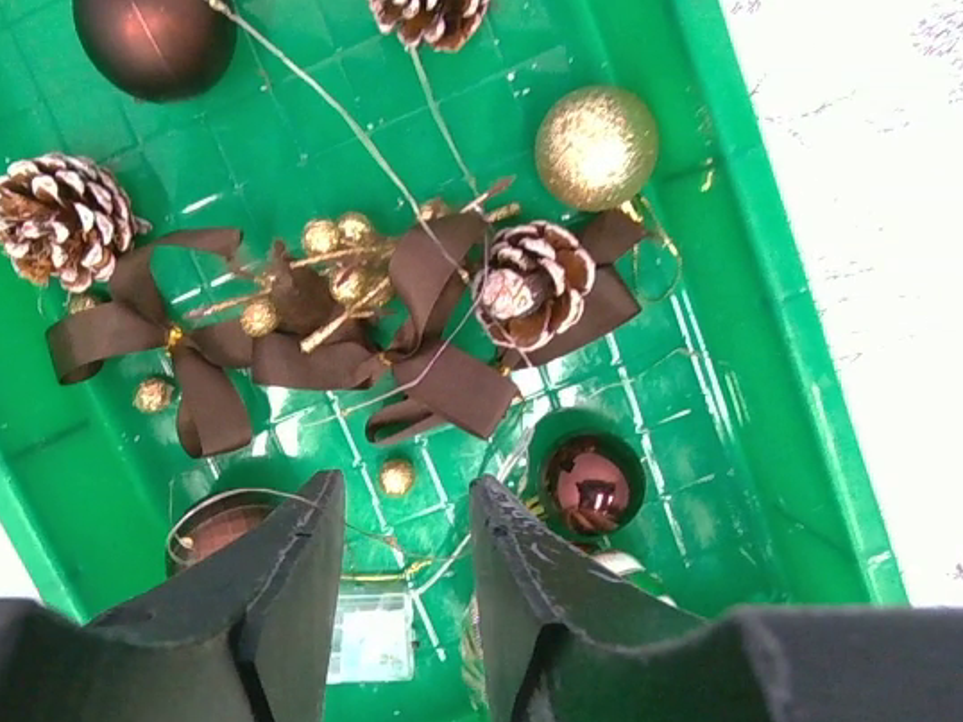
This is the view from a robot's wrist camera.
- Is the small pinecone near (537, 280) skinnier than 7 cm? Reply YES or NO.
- YES
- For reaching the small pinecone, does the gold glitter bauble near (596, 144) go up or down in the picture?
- Down
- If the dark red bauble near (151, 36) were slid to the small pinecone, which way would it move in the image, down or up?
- Down
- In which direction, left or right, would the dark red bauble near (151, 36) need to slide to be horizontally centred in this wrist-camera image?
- Right
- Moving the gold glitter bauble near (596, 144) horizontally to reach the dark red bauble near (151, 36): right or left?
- Left
